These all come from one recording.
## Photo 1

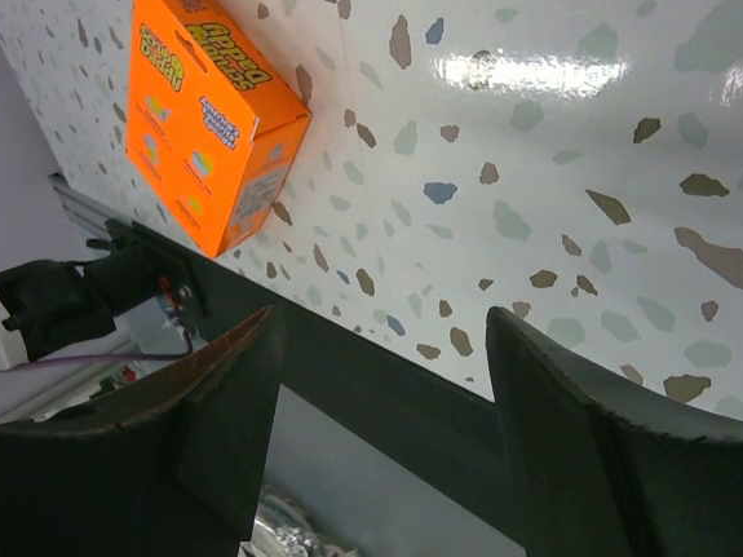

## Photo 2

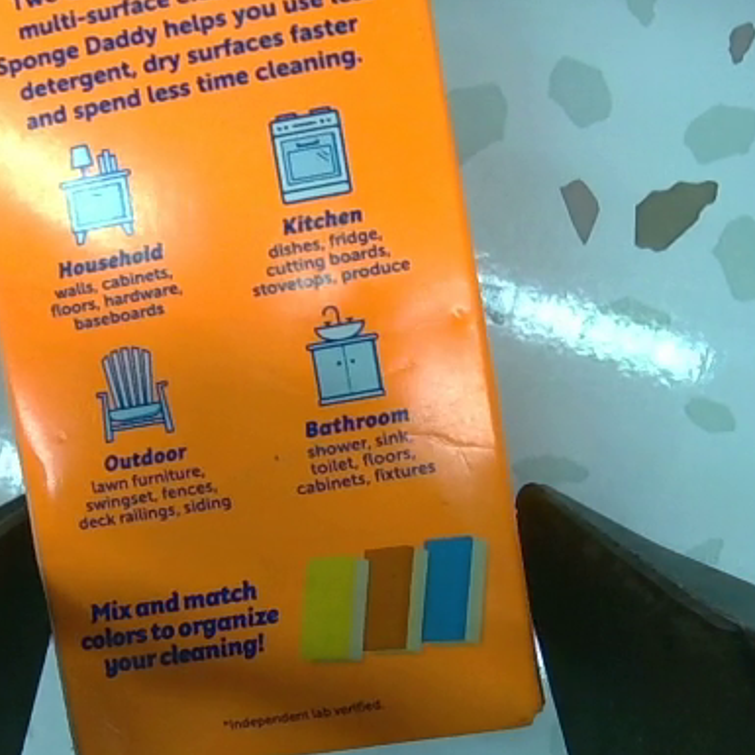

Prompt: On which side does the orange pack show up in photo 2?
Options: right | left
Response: left

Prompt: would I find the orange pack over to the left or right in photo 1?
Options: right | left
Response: left

